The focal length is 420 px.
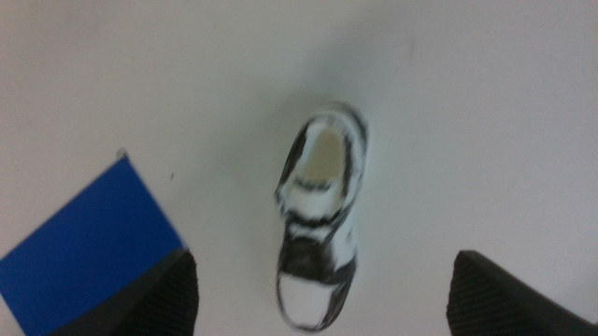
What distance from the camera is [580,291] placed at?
0.257m

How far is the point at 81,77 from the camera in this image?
37.2 cm

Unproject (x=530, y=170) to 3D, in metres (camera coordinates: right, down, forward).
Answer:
(0.148, 0.000, 0.264)

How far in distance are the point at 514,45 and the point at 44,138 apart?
38.9 centimetres

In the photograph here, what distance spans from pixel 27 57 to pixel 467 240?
40.6 centimetres

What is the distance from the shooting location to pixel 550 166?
26.0 centimetres

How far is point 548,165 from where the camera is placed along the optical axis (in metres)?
0.261

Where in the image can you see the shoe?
(321, 202)

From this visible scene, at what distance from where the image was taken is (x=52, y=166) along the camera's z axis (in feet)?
1.268

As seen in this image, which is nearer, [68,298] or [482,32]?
[482,32]

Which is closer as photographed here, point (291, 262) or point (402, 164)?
point (291, 262)

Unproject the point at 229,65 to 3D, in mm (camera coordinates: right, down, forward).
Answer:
(-49, -81, 329)

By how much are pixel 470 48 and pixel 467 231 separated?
0.119 meters

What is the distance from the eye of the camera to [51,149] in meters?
0.386

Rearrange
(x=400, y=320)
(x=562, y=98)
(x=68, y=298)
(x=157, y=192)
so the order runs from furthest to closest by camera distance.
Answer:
(x=68, y=298) → (x=157, y=192) → (x=400, y=320) → (x=562, y=98)

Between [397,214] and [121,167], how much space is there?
0.759 feet

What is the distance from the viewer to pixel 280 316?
12.67 inches

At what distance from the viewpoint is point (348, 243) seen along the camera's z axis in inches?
10.52

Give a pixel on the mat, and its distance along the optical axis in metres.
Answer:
(84, 245), 0.377 metres
